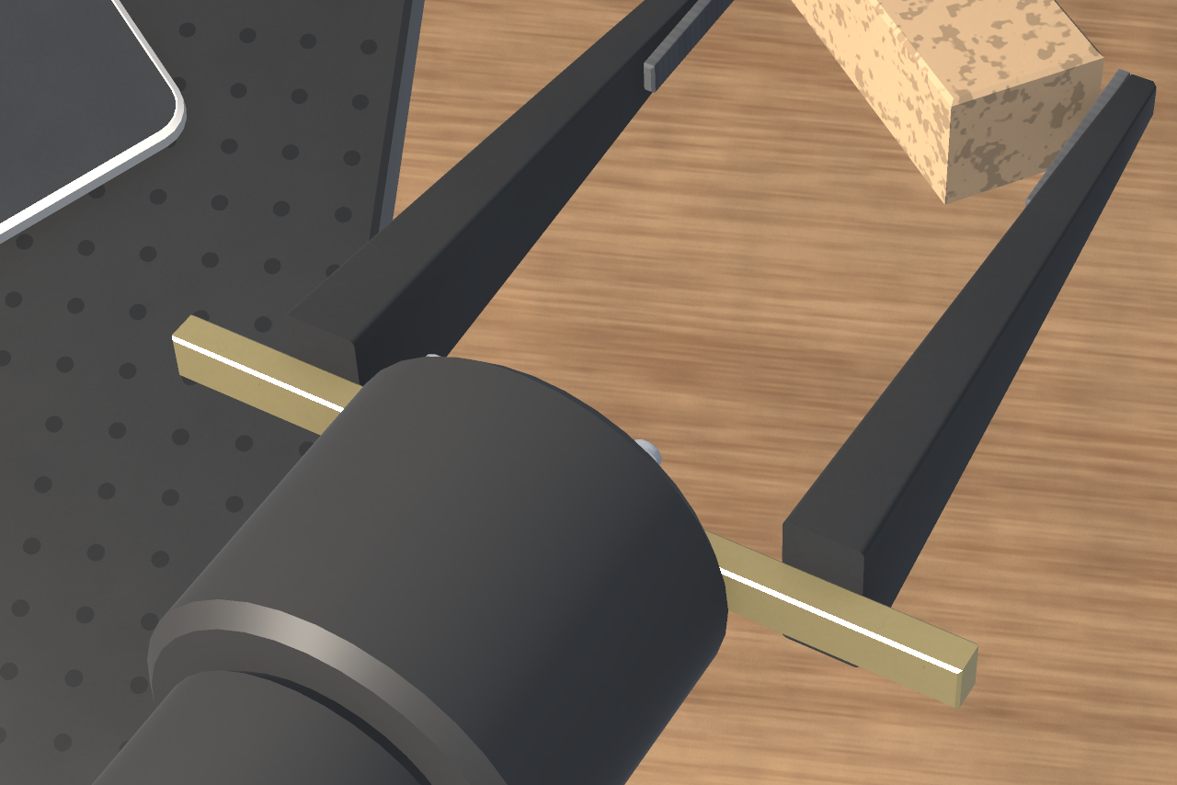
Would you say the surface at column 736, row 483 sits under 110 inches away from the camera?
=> Yes.
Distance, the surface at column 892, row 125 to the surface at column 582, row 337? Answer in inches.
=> Around 51.2 inches.
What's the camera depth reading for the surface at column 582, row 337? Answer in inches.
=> Around 71.2 inches.
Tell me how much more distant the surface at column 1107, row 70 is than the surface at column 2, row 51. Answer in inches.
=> Around 41.1 inches.
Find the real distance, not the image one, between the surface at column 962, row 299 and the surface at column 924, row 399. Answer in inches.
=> Around 0.9 inches.
